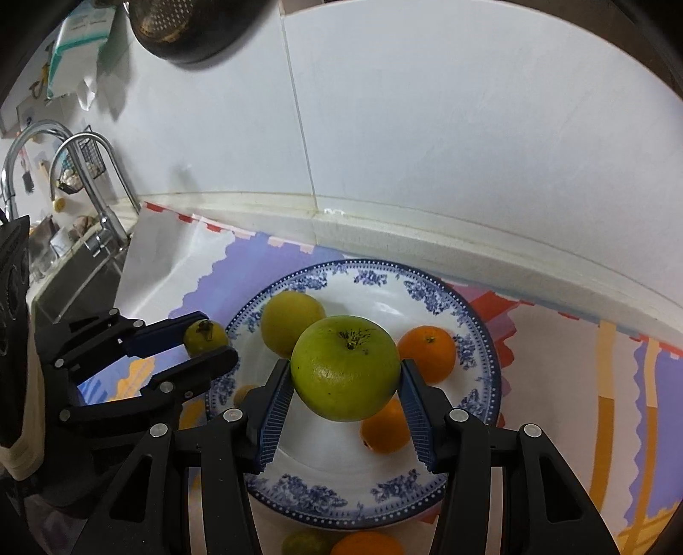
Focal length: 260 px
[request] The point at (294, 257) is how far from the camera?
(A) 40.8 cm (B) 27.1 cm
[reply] B
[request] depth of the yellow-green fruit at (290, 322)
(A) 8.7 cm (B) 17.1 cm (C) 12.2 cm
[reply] B
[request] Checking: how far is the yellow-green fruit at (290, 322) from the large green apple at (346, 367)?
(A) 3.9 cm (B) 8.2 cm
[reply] B
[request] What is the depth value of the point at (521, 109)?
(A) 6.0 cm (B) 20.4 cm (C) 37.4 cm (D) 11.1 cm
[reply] D
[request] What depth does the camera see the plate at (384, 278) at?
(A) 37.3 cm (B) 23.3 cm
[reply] B
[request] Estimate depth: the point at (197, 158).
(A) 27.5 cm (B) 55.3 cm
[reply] A
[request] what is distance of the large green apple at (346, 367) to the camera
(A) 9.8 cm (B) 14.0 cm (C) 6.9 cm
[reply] A
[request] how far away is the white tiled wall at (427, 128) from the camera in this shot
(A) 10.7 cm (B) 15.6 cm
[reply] B
